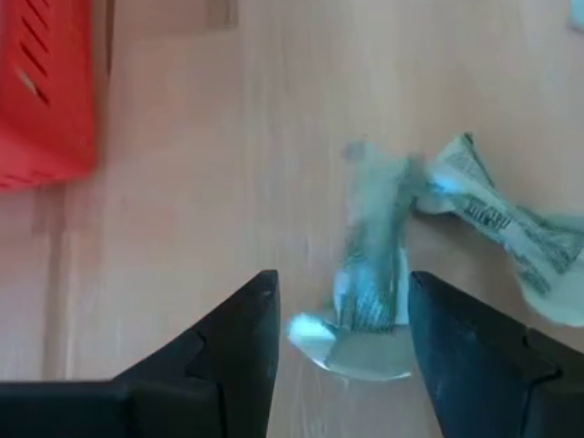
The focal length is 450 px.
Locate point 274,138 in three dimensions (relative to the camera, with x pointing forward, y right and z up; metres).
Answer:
(0.134, -0.005, 0.024)

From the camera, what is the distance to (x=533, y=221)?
0.102m

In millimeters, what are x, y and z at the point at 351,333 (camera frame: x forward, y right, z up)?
(111, 15, -28)

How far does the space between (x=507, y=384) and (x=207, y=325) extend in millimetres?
47

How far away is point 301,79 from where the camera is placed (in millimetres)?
138

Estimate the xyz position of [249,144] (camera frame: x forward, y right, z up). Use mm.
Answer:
(134, -13, 22)

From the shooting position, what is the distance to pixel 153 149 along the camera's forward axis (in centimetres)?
13.8

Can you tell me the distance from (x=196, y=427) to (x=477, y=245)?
0.093 meters

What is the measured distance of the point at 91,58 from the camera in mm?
149

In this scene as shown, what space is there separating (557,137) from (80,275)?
0.142 meters

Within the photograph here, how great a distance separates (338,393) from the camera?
0.373 ft

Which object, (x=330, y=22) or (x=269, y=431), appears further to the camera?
(x=330, y=22)

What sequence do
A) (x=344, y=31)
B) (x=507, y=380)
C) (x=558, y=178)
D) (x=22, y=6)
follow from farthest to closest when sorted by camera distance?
(x=344, y=31)
(x=558, y=178)
(x=22, y=6)
(x=507, y=380)

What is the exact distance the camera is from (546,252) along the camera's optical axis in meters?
0.100

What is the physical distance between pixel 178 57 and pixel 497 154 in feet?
0.339

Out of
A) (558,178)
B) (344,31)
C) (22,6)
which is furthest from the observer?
(344,31)

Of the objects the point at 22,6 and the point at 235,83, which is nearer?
the point at 22,6

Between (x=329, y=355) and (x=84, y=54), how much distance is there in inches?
4.61

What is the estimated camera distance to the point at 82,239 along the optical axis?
0.438 feet

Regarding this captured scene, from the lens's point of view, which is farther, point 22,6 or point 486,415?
point 22,6

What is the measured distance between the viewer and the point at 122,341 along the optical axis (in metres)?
0.124

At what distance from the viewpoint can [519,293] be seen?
0.374 feet

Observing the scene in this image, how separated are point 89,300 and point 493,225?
4.33 inches
